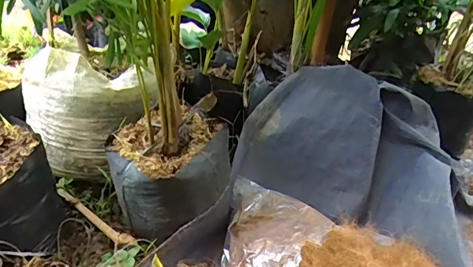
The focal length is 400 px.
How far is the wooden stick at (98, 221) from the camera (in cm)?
70.0
